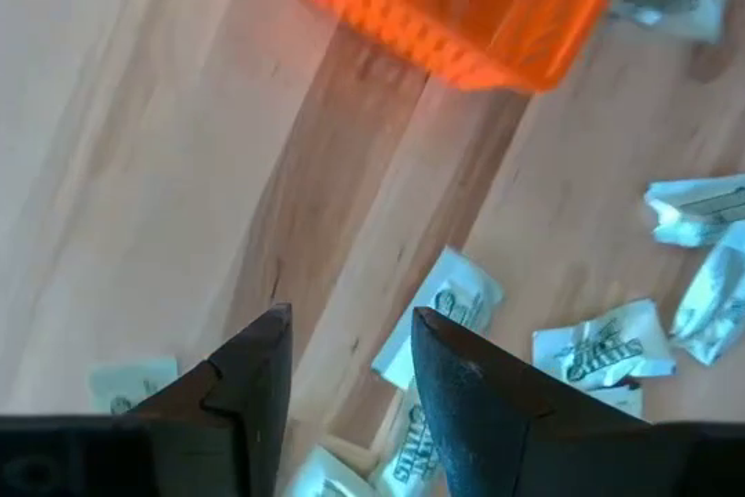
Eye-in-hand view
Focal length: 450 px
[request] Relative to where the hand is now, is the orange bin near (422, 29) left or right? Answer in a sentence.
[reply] Relative to the gripper, the orange bin near (422, 29) is on the right.
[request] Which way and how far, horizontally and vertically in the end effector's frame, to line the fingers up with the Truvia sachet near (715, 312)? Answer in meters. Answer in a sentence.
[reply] The alignment correction needed for the Truvia sachet near (715, 312) in gripper coordinates is 0.16 meters right and 0.04 meters down.
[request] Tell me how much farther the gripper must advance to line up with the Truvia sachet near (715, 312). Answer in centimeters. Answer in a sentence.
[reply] The gripper's remaining advance to be level with the Truvia sachet near (715, 312) is 8 centimeters.
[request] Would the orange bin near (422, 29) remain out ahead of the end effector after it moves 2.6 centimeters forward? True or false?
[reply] true
